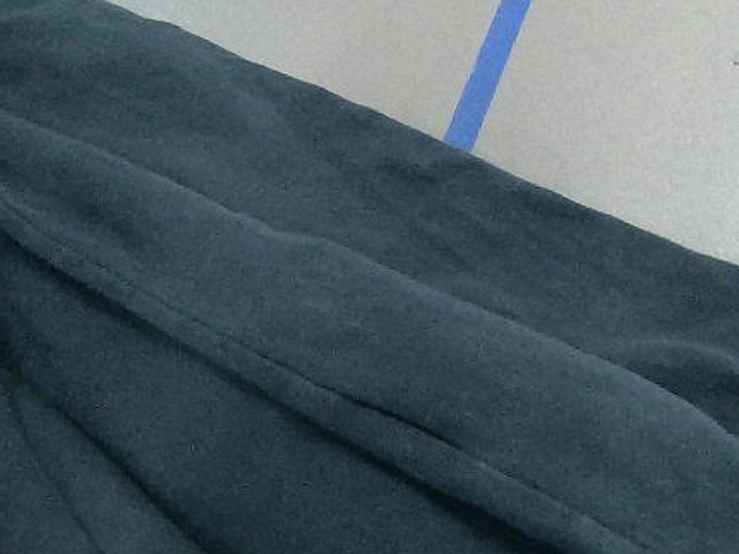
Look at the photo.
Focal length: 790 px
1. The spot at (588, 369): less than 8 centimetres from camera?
no
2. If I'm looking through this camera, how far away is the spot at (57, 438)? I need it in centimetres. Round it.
21 centimetres
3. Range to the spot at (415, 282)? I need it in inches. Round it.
9 inches
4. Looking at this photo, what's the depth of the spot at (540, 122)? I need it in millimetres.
244 millimetres
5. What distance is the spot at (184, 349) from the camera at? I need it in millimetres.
224 millimetres
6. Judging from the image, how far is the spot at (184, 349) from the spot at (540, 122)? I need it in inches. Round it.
5 inches
